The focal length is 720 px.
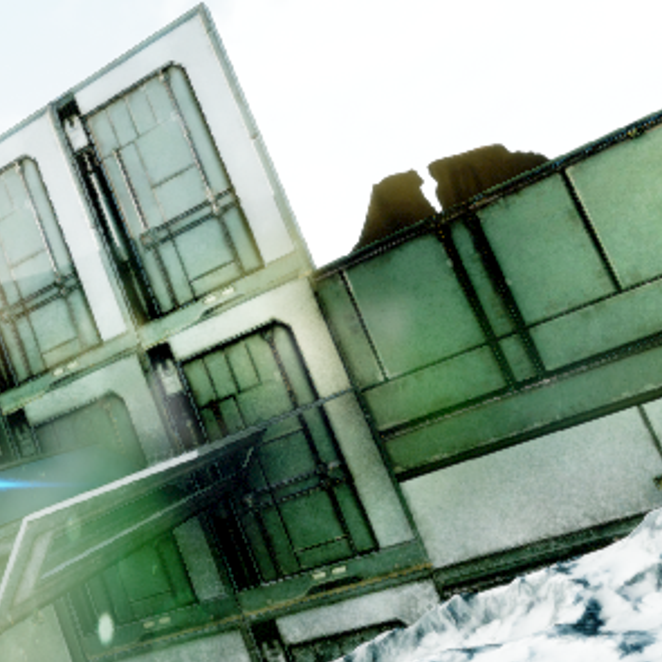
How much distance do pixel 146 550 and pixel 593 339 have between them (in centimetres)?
428

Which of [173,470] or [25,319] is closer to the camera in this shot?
[173,470]

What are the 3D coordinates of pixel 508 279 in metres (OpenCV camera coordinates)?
(1.28, -0.39, 5.77)

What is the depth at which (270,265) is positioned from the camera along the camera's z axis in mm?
6334

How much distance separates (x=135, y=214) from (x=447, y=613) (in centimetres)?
436

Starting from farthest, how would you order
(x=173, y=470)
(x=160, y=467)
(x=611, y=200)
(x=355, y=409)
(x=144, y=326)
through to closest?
(x=144, y=326), (x=355, y=409), (x=611, y=200), (x=173, y=470), (x=160, y=467)

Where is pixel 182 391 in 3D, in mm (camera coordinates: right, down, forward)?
(-1407, 568, 6560)

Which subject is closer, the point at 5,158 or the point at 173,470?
the point at 173,470

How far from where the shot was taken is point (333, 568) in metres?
6.24

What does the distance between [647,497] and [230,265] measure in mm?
3689

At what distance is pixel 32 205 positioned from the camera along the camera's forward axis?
22.7ft

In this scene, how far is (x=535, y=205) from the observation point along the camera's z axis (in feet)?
18.8

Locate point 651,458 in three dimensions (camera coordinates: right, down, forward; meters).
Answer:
(2.20, 0.91, 5.58)

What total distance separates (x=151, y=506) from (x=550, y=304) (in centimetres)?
353

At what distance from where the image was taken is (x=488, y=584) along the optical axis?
5817 millimetres

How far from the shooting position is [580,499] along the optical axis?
18.6ft

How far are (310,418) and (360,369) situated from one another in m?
0.67

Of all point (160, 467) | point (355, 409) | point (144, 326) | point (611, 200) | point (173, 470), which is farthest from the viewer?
point (144, 326)

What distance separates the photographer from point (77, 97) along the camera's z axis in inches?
266

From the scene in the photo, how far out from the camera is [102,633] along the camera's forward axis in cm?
674

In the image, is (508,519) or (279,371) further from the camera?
(279,371)

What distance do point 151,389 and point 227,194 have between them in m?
1.95

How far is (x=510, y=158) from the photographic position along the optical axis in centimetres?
615
